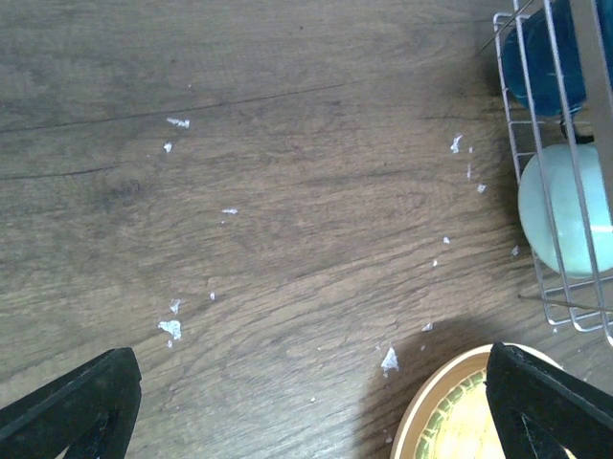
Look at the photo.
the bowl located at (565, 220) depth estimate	28.4 cm
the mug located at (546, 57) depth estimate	29.1 cm
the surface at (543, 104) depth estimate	30.9 cm
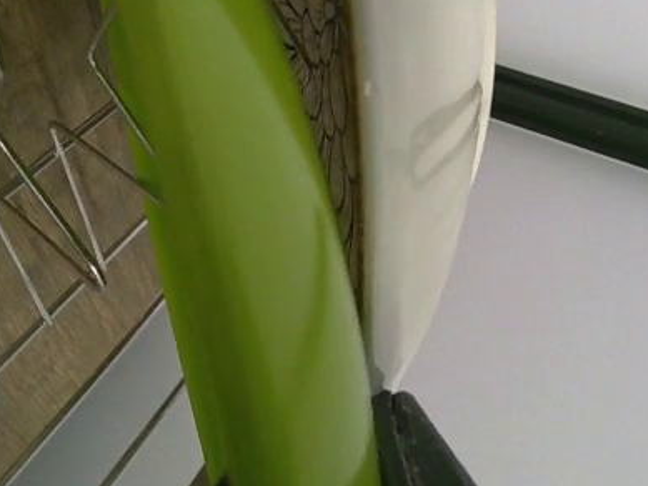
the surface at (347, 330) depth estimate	7.3 cm
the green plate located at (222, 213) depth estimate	6.8 cm
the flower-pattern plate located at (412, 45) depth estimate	8.0 cm
